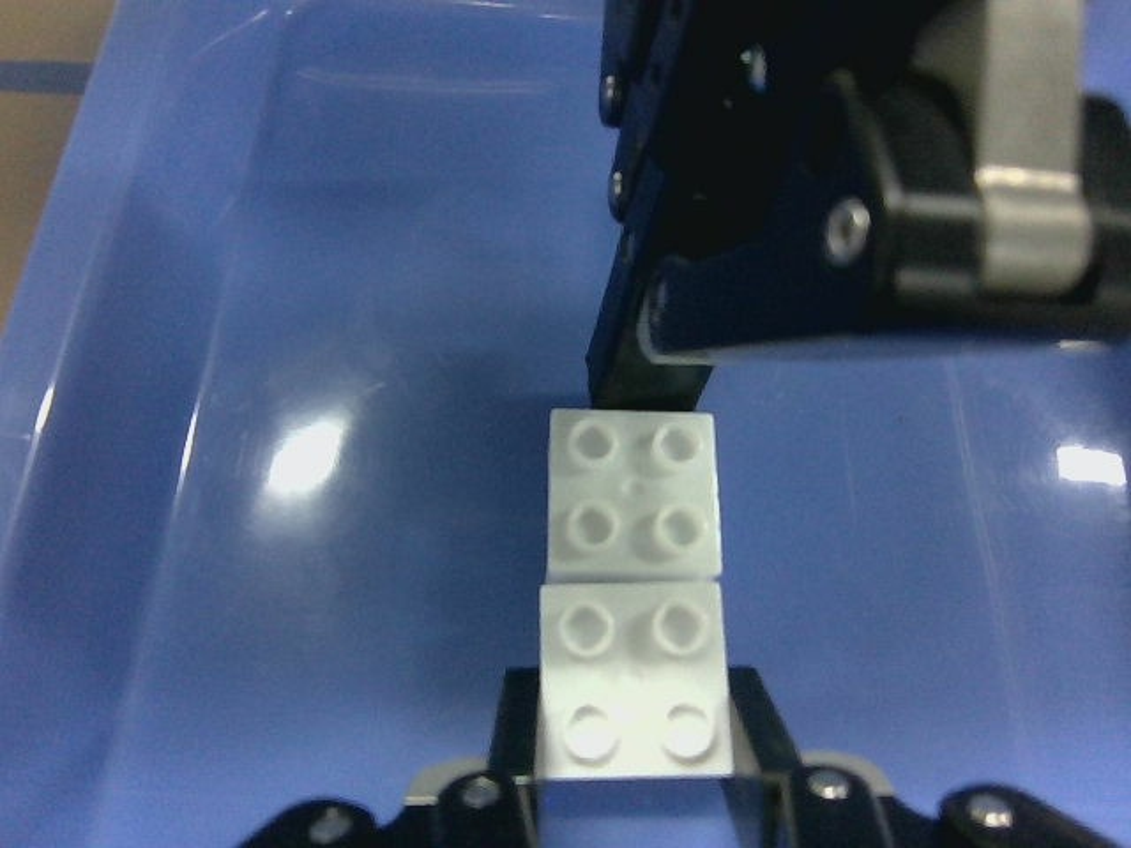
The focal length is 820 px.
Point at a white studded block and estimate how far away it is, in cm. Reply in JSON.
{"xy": [633, 490], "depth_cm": 15.4}
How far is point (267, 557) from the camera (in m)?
0.167
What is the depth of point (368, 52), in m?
0.217
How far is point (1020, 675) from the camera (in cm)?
16.6
